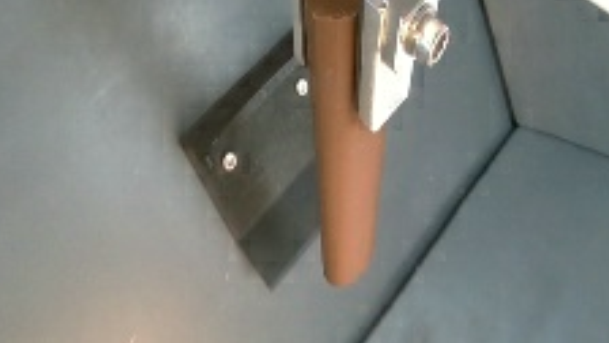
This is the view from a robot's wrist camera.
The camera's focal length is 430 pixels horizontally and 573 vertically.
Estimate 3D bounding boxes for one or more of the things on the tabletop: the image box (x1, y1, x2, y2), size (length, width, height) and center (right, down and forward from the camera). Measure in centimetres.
black metal plate: [182, 35, 318, 289], [10.7, 10.7, 6.8], [-1.7, -0.9, 32.2] cm

